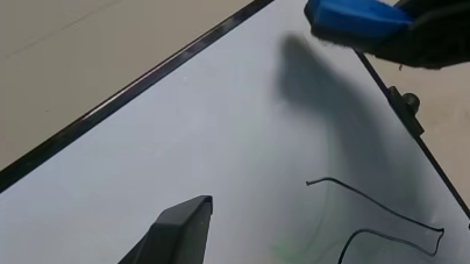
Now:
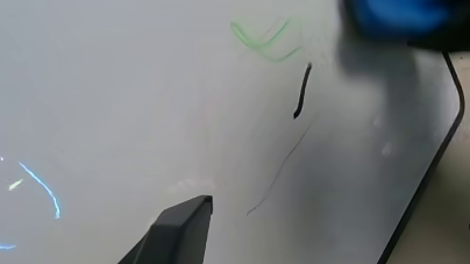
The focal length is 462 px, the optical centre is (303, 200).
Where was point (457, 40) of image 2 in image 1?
moved
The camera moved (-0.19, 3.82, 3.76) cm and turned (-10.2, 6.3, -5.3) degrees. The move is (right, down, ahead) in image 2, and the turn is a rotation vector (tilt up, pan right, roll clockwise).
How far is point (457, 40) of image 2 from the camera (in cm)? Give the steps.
In image 1: it moved, so can't triangulate
Depth by eye ≈ 20.5 cm
